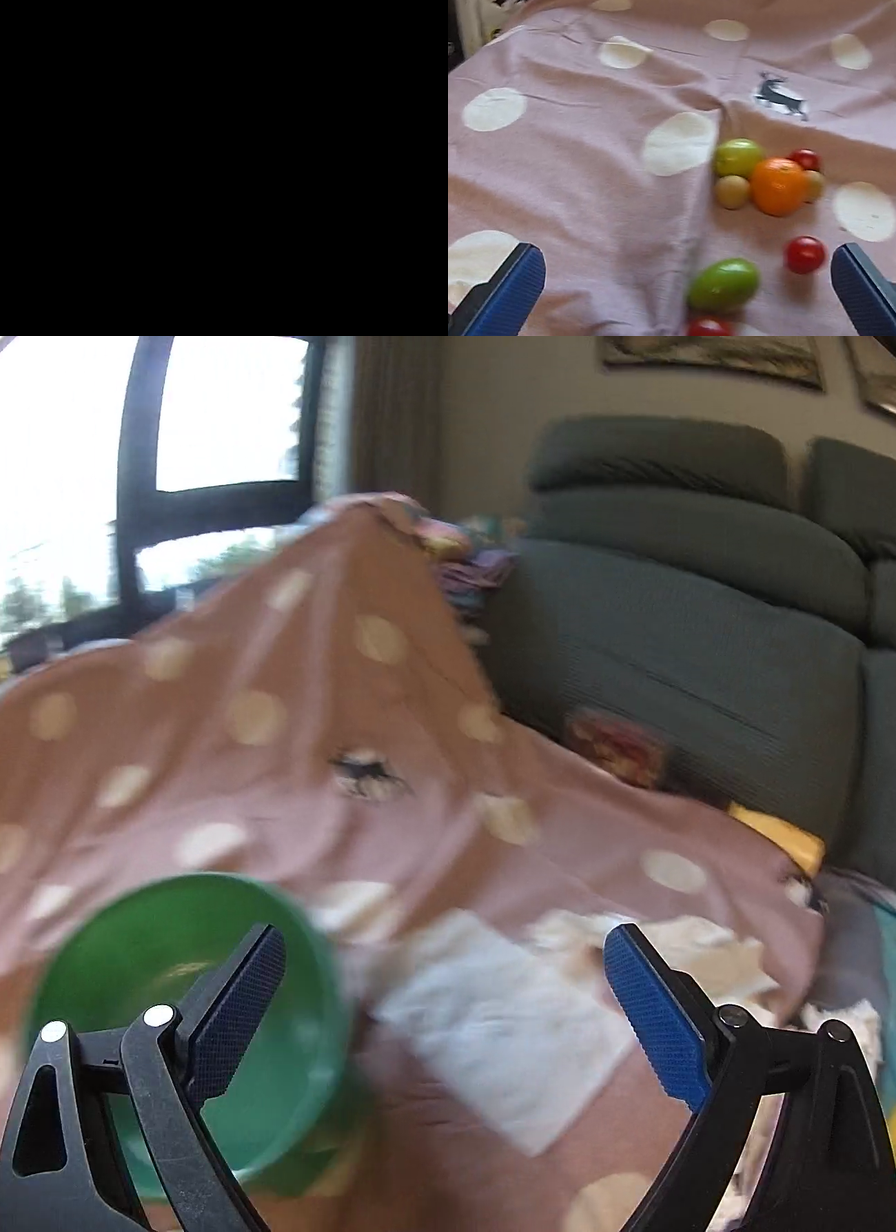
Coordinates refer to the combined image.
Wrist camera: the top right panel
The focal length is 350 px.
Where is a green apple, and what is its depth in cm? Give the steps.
Location: (738, 156)
Endpoints: (713, 158), (764, 158)
Size in the image = 764 - 713 = 51 px
Actual size: about 4.2 cm
Distance = focal length * actual size / size in the image = 350 * 4.2 / 51 = 28.8 cm
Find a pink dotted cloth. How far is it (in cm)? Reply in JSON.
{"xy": [579, 175], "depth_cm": 26.9}
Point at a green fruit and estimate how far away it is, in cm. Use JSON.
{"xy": [723, 284], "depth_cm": 19.2}
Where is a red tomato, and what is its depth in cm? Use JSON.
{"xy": [804, 255], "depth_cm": 22.1}
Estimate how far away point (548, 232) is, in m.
0.226
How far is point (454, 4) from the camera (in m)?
0.920
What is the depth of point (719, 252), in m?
0.238
